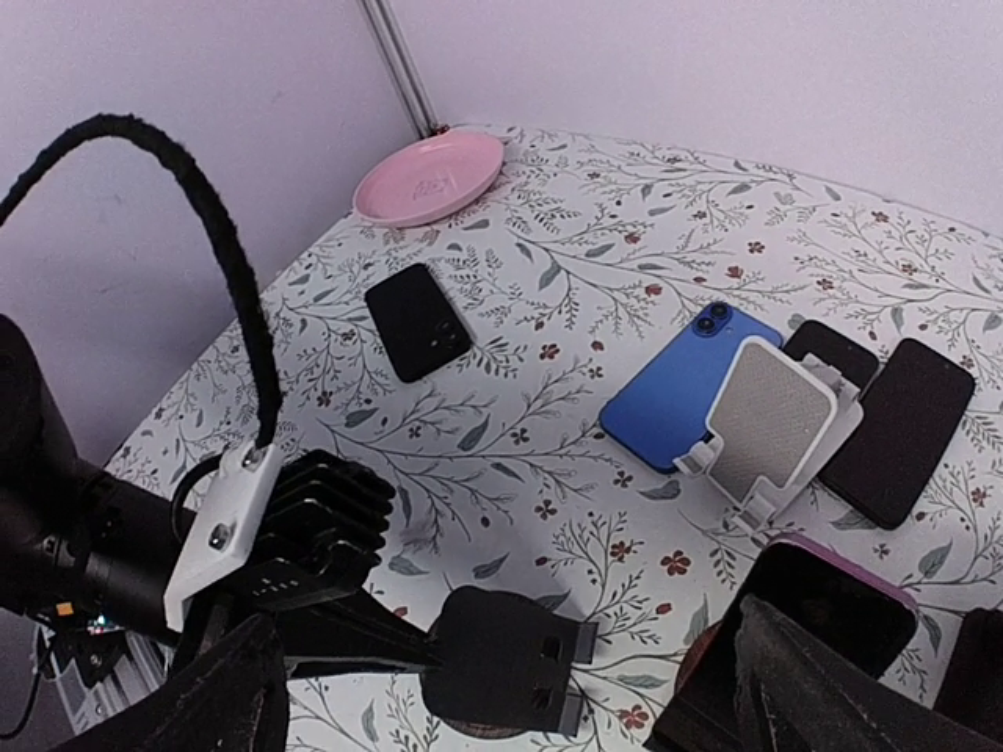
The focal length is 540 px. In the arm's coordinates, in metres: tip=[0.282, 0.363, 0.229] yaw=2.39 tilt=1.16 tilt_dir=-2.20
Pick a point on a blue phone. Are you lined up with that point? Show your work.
Blue phone: at (655, 415)
Going straight down, the gripper lands at: (617, 709)
Offset right in the picture ≈ 0.049 m
Offset up in the picture ≈ 0.187 m
Picture right, in the arm's axes = (cos(yaw), sin(yaw)) = (cos(2.39), sin(2.39)) = (-0.731, 0.683)
Picture up, in the arm's axes = (-sin(yaw), cos(yaw)) = (-0.683, -0.731)
Move = offset right * picture right + offset up * picture up = 0.049 * (-0.731, 0.683) + 0.187 * (-0.683, -0.731) = (-0.164, -0.103) m
Goal = tip + move = (0.282, 0.363) + (-0.164, -0.103) = (0.118, 0.260) m
Length of the move = sqrt((-0.164)^2 + (-0.103)^2) = 0.194 m
Lined up (within 0.02 m)? 0.194 >= 0.02, so no
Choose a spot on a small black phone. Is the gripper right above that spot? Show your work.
Small black phone: at (423, 332)
Going straight down, the gripper lands at: (617, 709)
Offset right in the picture ≈ -0.131 m
Offset up in the picture ≈ 0.314 m
Picture right, in the arm's axes = (cos(yaw), sin(yaw)) = (cos(2.39), sin(2.39)) = (-0.731, 0.683)
Picture up, in the arm's axes = (-sin(yaw), cos(yaw)) = (-0.683, -0.731)
Move = offset right * picture right + offset up * picture up = -0.131 * (-0.731, 0.683) + 0.314 * (-0.683, -0.731) = (-0.119, -0.319) m
Goal = tip + move = (0.282, 0.363) + (-0.119, -0.319) = (0.163, 0.044) m
Length of the move = sqrt((-0.119)^2 + (-0.319)^2) = 0.340 m
Lined up (within 0.02 m)? 0.340 >= 0.02, so no
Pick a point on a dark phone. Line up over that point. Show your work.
Dark phone: at (917, 398)
Going straight down, the gripper lands at: (617, 709)
Offset right in the picture ≈ 0.240 m
Offset up in the picture ≈ 0.153 m
Picture right, in the arm's axes = (cos(yaw), sin(yaw)) = (cos(2.39), sin(2.39)) = (-0.731, 0.683)
Picture up, in the arm's axes = (-sin(yaw), cos(yaw)) = (-0.683, -0.731)
Move = offset right * picture right + offset up * picture up = 0.240 * (-0.731, 0.683) + 0.153 * (-0.683, -0.731) = (-0.280, 0.052) m
Goal = tip + move = (0.282, 0.363) + (-0.280, 0.052) = (0.002, 0.415) m
Length of the move = sqrt((-0.280)^2 + 0.052^2) = 0.285 m
Lined up to begin with (within 0.02 m)? 0.285 >= 0.02, so no
